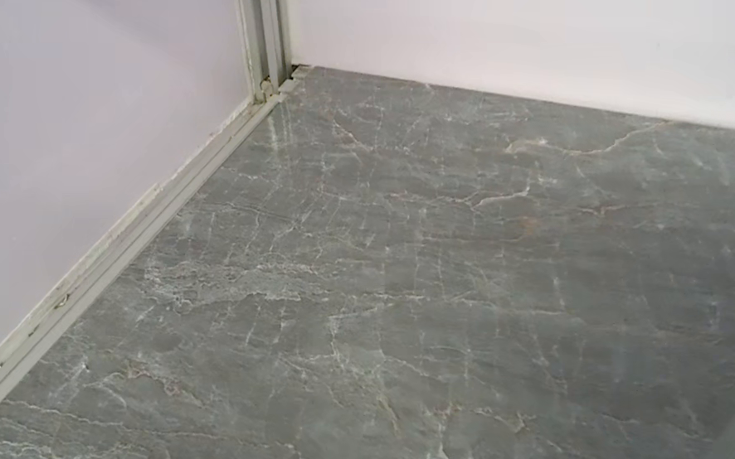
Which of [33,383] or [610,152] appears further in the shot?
[610,152]

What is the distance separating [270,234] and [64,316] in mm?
127

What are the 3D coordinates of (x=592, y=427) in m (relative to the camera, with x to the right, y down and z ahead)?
(0.099, 0.083, 0.252)

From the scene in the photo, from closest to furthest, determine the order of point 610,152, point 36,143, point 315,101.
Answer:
point 36,143 < point 610,152 < point 315,101

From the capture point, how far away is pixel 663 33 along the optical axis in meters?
0.446

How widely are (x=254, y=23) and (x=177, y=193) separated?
20.9cm

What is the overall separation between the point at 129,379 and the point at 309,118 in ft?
0.835

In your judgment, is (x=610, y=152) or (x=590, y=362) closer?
(x=590, y=362)

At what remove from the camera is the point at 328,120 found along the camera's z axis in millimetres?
456

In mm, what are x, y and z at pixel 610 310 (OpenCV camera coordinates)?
(128, 40, 303)

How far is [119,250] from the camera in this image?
34.2cm

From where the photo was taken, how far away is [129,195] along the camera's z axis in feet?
1.376

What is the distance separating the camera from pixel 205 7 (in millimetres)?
463

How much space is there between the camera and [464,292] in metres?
0.313

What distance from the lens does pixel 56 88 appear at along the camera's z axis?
34.5 centimetres

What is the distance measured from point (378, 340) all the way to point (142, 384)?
120 mm

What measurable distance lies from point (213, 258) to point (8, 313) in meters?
0.133

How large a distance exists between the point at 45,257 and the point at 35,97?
9.6cm

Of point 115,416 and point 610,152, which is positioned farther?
point 610,152

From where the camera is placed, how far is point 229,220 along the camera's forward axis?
36.3cm

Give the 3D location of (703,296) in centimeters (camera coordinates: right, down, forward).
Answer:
(17.9, 3.4, 31.0)

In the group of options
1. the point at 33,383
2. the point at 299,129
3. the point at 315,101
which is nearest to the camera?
the point at 33,383

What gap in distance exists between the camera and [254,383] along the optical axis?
27.0 cm
